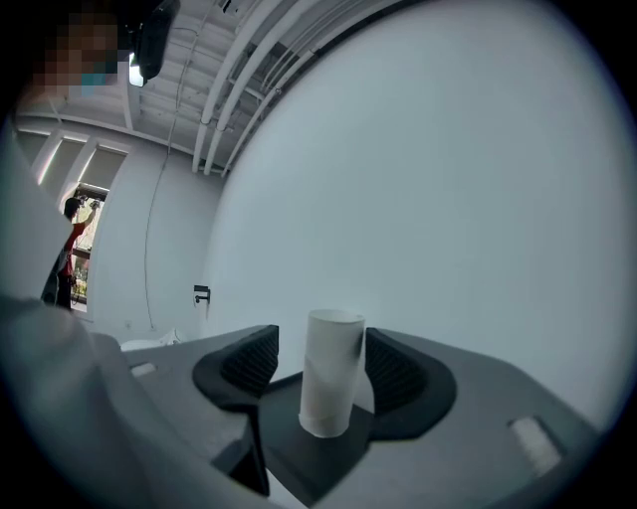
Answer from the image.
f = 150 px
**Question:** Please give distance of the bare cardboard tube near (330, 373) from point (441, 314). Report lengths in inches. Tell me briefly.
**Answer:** It comes to 3.8in.

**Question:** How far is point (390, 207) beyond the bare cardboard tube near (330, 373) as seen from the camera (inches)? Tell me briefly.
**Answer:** Close to 2.2in.

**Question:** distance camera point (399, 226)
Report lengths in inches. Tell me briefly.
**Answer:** Somewhere near 5.3in.

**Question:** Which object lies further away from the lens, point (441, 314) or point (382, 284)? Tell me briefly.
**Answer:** Point (382, 284) is further away.

